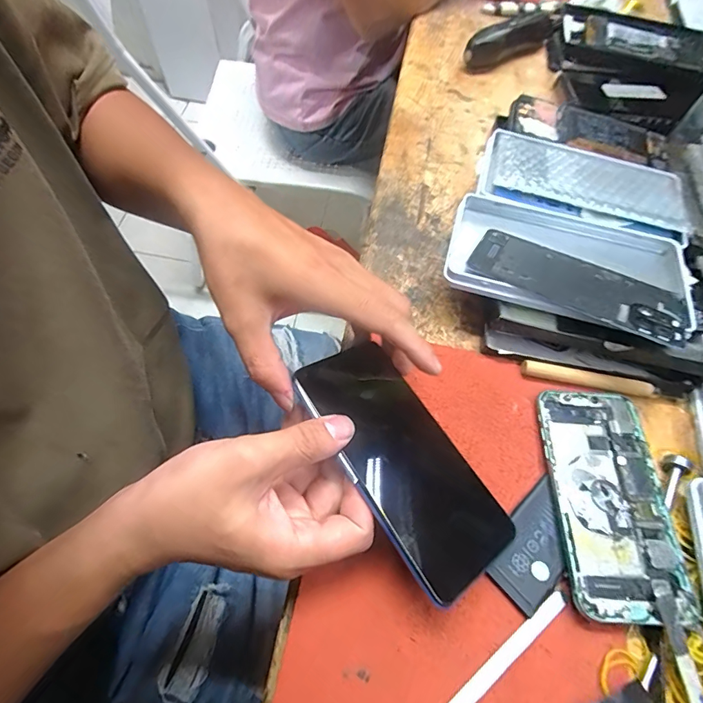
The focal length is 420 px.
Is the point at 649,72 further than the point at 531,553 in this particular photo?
Yes

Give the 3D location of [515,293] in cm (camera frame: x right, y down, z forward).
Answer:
(12.3, -4.3, 31.4)

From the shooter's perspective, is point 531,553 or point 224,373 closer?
point 531,553

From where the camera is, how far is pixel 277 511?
0.224m

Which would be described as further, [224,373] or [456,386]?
[224,373]

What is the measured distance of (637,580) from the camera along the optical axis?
0.260m

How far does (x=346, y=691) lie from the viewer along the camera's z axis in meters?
0.237

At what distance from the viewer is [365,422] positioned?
27.3 centimetres

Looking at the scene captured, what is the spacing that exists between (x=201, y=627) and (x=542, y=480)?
328mm

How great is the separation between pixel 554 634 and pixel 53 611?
0.911 ft

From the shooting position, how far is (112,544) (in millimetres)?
205

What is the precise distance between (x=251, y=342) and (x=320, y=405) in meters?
0.058

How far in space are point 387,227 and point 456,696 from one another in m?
0.354

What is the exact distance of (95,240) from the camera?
1.075ft

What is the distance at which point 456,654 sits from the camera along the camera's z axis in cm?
24.9

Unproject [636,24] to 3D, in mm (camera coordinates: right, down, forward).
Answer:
(354, -406, 520)

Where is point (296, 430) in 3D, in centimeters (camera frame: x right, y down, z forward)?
(-3.1, 4.4, 23.3)

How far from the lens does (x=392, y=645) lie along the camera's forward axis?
24.7 centimetres

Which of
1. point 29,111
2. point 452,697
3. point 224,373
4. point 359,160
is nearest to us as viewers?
point 452,697

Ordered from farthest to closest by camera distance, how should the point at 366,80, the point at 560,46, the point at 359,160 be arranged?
the point at 359,160
the point at 366,80
the point at 560,46

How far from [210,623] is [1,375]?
287mm

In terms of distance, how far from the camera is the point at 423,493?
259mm

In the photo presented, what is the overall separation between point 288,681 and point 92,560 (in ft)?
0.421
